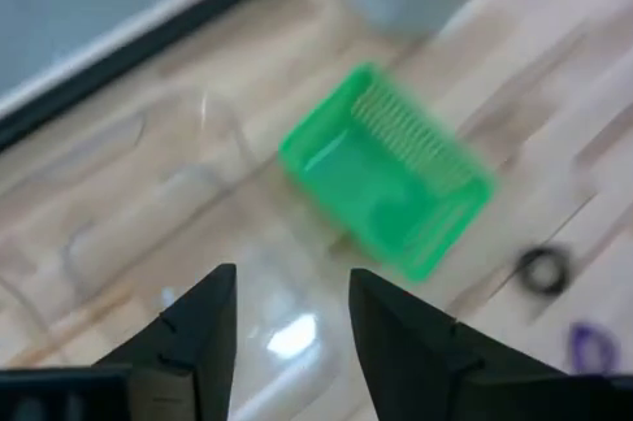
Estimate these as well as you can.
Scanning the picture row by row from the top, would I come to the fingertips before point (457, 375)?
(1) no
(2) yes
(2)
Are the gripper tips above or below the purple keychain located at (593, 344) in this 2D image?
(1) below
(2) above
(2)
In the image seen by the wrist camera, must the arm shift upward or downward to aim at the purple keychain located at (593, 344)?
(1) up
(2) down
(2)
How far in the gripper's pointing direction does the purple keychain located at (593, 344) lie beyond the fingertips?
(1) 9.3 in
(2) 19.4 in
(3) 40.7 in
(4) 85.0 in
(1)
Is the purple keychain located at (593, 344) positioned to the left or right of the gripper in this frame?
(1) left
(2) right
(2)
